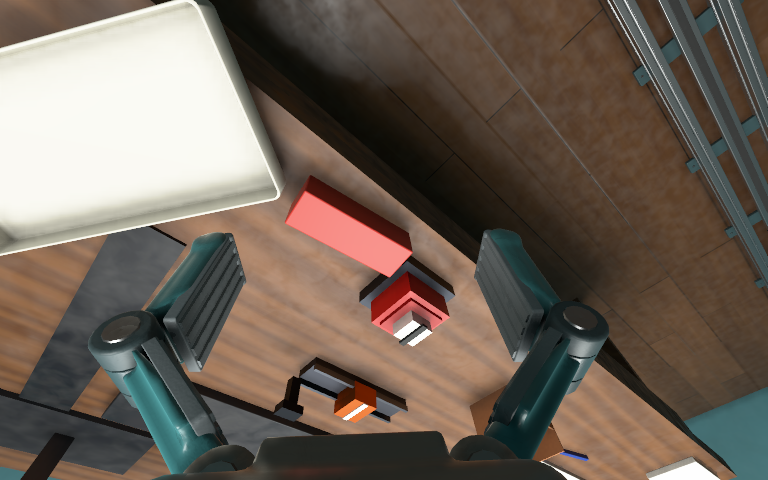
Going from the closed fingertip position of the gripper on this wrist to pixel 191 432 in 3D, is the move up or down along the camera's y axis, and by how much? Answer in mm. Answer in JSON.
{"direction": "down", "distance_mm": 34}

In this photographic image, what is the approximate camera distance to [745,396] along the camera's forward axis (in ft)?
7.154

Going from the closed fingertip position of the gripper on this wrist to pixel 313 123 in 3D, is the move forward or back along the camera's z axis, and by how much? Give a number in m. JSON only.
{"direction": "forward", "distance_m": 0.253}

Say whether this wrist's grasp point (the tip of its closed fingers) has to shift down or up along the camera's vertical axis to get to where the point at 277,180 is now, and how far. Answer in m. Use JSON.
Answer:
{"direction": "up", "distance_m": 0.069}

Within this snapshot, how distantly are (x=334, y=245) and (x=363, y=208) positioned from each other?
0.194 ft

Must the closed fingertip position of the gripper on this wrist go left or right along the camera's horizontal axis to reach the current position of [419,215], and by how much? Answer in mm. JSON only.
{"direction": "right", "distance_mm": 57}

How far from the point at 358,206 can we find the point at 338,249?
58 mm

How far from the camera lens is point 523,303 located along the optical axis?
0.100 m

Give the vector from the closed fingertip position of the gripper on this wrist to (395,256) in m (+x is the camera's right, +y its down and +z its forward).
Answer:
(0.024, 0.015, 0.277)

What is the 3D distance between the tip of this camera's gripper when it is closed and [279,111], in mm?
280

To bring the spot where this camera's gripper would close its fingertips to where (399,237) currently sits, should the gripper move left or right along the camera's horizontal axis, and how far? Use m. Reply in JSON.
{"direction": "right", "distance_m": 0.029}

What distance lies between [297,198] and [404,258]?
0.484ft

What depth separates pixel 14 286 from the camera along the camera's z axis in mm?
465

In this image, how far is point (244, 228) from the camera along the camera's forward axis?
43.2 centimetres

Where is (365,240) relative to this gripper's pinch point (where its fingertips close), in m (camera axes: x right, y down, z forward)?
(-0.013, -0.005, 0.262)

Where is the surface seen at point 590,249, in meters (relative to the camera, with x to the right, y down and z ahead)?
(0.887, 0.041, 1.429)

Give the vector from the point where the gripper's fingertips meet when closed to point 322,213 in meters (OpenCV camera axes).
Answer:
(-0.060, -0.036, 0.238)

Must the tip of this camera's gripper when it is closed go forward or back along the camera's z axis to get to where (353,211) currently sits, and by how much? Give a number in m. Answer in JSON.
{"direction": "forward", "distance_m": 0.256}

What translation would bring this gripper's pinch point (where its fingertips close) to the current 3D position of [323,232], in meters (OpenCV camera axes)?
(-0.061, -0.015, 0.252)

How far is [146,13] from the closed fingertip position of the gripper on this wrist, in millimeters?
288
